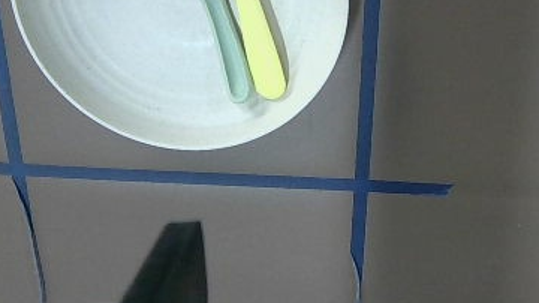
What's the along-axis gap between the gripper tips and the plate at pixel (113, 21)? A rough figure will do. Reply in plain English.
Looking down the gripper's axis, the fingertips are behind the plate at pixel (113, 21) by 0.28 metres.

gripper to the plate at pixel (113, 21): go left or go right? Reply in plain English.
To center on the plate at pixel (113, 21), the arm must translate left.

